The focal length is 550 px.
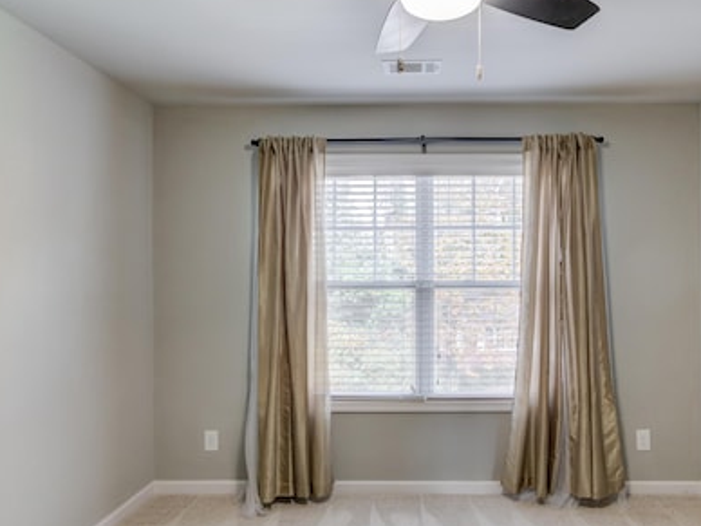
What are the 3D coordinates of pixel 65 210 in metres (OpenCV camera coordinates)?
(-1.32, -0.24, 2.74)

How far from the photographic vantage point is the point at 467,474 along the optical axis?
131 inches

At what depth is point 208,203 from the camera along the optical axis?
11.5 ft

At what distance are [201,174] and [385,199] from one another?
1145mm

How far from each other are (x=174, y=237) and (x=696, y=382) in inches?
130

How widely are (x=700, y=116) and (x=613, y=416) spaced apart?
6.15ft

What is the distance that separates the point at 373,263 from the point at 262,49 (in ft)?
4.55

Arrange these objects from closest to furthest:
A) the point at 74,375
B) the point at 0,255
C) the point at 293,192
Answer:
the point at 0,255
the point at 74,375
the point at 293,192

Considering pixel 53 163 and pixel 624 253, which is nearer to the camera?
pixel 53 163

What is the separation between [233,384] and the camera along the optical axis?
348 cm

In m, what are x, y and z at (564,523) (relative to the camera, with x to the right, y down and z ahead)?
(1.15, 1.40, 2.86)

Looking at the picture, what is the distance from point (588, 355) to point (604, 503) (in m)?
0.85

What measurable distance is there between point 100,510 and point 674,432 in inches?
128

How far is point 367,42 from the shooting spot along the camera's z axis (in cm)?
249

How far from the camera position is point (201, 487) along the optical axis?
3.47 meters

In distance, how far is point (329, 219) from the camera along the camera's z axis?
3.45 metres

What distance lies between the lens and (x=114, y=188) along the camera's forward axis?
315cm

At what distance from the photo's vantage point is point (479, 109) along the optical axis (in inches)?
132

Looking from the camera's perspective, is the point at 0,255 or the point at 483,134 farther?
the point at 483,134

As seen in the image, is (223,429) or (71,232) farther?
(223,429)

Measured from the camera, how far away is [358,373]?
3.43 meters

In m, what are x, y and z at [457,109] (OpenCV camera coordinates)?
(0.67, -0.94, 3.37)

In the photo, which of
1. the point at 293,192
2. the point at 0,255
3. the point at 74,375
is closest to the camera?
the point at 0,255
